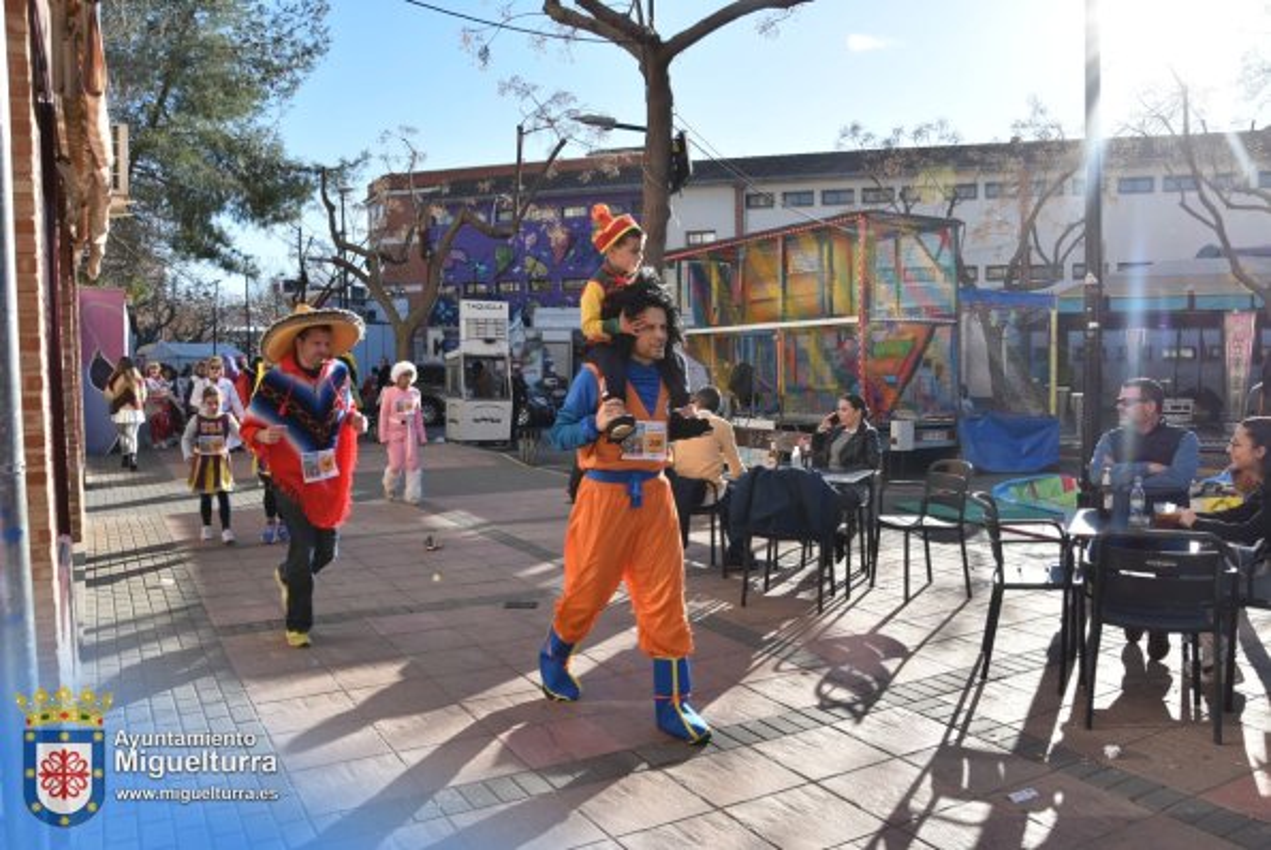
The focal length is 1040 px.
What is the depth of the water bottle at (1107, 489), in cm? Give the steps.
Edge pixels: (1106, 461), (1106, 517)
Real size ≈ 30.7 cm
Size in the image = 517 - 461 = 56 px
Depth = focal length * real size / size in the image = 1040 * 30.7 / 56 = 570.1 cm
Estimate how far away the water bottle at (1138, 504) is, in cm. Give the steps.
Edge pixels: (1134, 475), (1141, 527)
Real size ≈ 26.5 cm
Size in the image = sqrt((1141 - 1134)^2 + (527 - 475)^2) = 52 px
Depth = focal length * real size / size in the image = 1040 * 26.5 / 52 = 530.0 cm
